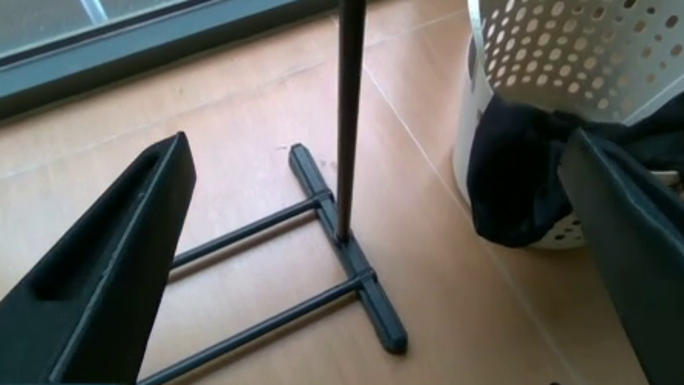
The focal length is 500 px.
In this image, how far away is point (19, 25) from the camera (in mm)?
896

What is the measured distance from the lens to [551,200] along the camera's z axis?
576 mm

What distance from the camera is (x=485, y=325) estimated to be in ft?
2.62

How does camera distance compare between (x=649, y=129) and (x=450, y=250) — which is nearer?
(x=649, y=129)

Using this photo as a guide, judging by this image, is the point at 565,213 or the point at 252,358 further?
the point at 252,358

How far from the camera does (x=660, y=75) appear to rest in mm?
803

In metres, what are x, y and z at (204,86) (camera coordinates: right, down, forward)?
(-0.276, -0.214, 0.995)

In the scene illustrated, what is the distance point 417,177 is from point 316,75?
302mm

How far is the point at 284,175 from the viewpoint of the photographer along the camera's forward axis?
0.91 metres

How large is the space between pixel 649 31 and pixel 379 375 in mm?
686

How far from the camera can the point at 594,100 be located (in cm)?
91.5

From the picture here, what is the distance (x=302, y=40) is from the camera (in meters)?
1.06

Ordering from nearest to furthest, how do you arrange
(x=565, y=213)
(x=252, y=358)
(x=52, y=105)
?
1. (x=565, y=213)
2. (x=252, y=358)
3. (x=52, y=105)

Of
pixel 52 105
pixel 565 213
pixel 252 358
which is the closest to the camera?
pixel 565 213

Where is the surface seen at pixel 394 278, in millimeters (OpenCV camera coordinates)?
(86, 139, 831)

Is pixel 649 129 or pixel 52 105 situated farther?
pixel 52 105

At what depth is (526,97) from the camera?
95.0 centimetres

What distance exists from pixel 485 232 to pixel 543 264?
0.30 metres

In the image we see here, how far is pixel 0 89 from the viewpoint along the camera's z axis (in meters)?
0.90

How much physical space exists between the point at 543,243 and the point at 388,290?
10.23 inches

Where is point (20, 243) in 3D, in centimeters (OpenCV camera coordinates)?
(-53.7, 8.4, 83.7)

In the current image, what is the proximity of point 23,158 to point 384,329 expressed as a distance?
0.71 m

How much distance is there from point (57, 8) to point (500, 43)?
79.9 cm
